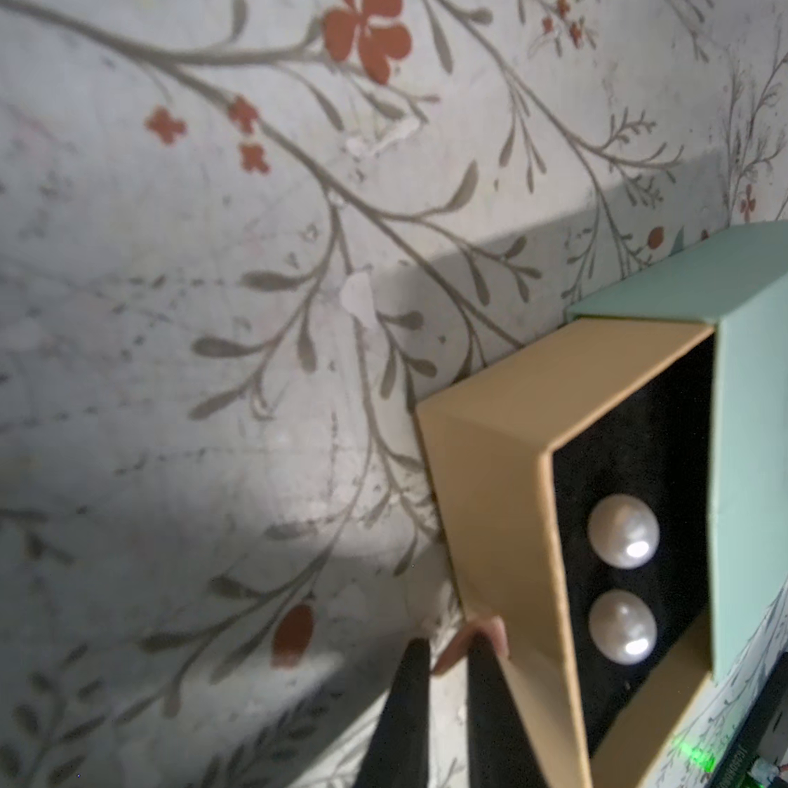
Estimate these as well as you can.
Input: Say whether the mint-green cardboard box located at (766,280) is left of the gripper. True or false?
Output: false
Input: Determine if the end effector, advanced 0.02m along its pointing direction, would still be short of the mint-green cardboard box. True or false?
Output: true
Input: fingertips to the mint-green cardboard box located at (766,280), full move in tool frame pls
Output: right: 0.067m, up: 0.064m, forward: 0.036m
